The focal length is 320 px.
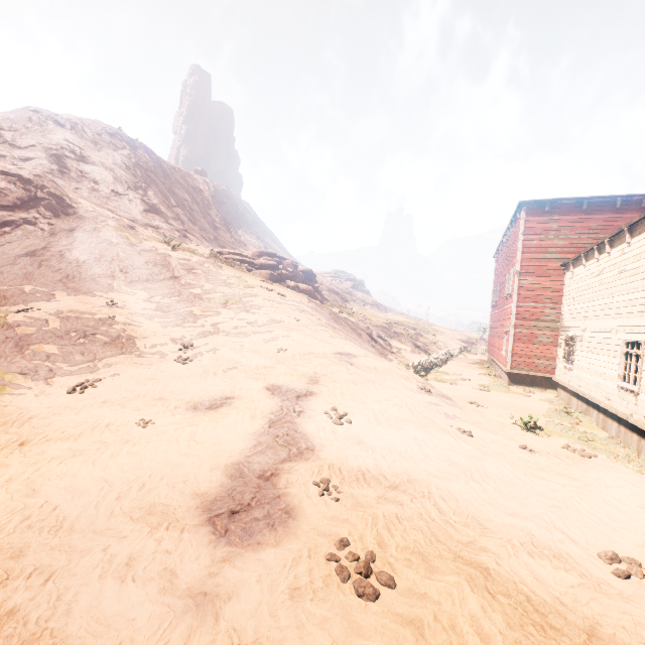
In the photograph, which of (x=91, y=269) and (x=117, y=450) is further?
(x=91, y=269)

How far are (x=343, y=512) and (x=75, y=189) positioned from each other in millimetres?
31046

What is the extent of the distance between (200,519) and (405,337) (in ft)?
116

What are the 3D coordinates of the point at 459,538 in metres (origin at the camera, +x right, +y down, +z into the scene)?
(1.98, 3.14, 4.69)

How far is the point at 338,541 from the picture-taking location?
14.3ft

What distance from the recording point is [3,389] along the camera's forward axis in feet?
28.0

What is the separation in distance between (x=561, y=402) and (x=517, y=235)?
416 inches

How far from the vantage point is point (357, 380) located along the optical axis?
10.7m

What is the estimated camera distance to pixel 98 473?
554 centimetres

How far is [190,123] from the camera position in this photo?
77125 mm

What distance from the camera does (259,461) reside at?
6.12m

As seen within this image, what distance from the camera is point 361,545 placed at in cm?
437

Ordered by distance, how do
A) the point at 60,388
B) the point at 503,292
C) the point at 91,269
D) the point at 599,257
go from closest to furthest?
the point at 60,388, the point at 599,257, the point at 91,269, the point at 503,292

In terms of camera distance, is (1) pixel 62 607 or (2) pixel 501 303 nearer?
(1) pixel 62 607

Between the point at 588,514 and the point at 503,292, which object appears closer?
the point at 588,514

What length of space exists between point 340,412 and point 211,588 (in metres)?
5.12

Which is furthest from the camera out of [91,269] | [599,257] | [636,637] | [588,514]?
[91,269]

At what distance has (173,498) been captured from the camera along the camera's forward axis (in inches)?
198

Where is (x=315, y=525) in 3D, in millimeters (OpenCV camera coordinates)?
(-95, 2952, 4688)

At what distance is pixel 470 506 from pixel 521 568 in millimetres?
1248

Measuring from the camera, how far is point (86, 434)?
6.79 meters

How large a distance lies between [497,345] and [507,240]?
8.31 meters

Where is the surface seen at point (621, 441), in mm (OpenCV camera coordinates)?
(9642, 3854, 10406)
